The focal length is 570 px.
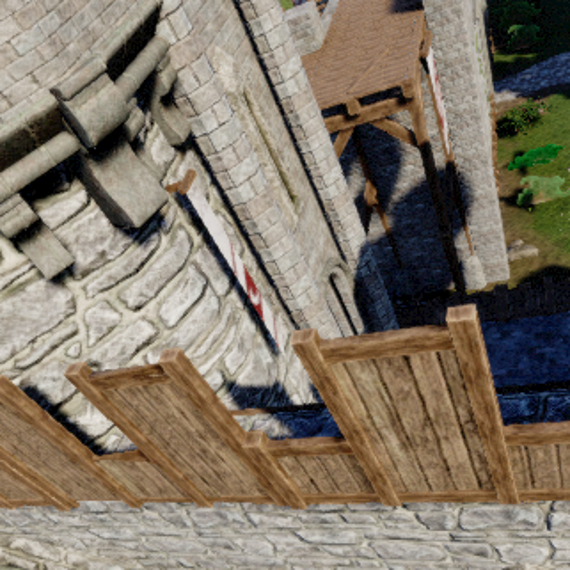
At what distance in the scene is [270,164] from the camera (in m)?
9.11

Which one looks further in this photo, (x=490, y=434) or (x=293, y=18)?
(x=293, y=18)

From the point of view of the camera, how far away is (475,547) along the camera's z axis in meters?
5.26

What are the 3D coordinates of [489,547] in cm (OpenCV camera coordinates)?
(202, 260, 520)

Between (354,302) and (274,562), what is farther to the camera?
(354,302)

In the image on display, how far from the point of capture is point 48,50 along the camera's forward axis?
4.86 m

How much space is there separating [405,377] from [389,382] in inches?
5.0

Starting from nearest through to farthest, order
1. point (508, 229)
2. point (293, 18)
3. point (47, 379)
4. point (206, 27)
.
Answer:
point (47, 379), point (206, 27), point (293, 18), point (508, 229)

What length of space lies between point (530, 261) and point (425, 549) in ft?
60.7

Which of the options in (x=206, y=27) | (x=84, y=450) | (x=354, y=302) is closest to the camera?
(x=84, y=450)

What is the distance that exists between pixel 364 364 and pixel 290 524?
113 inches

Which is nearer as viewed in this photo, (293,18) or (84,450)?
(84,450)

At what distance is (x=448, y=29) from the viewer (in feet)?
54.9

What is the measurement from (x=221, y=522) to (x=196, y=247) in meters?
3.29

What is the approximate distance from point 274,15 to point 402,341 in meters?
7.23

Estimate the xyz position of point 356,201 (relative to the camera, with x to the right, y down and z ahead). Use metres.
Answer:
(2.54, -2.76, 20.89)

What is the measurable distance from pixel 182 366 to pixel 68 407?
2976 mm

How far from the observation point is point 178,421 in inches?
187

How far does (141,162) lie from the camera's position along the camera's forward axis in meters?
6.24

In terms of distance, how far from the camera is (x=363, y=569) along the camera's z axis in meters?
6.19

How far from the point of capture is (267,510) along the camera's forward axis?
18.4ft

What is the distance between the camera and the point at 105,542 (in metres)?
7.31

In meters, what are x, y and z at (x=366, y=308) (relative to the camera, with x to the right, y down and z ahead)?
(1.80, 0.60, 12.53)
